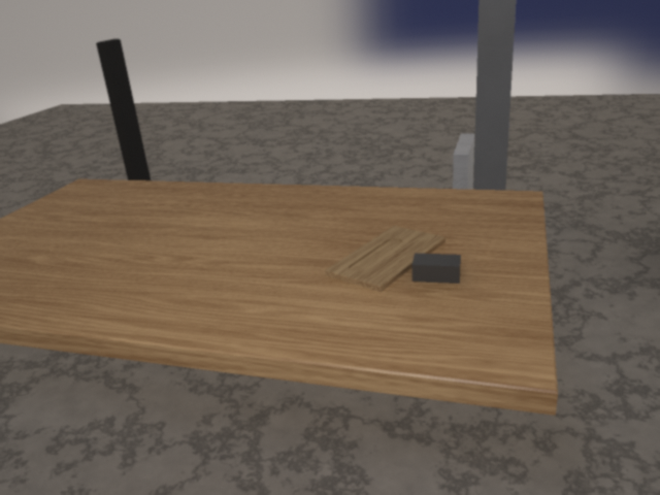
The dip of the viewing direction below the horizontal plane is 25°.
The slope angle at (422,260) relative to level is 2°.
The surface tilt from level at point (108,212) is 0°.
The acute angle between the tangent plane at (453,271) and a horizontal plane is 89°.
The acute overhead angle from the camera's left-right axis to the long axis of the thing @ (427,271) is 13°.
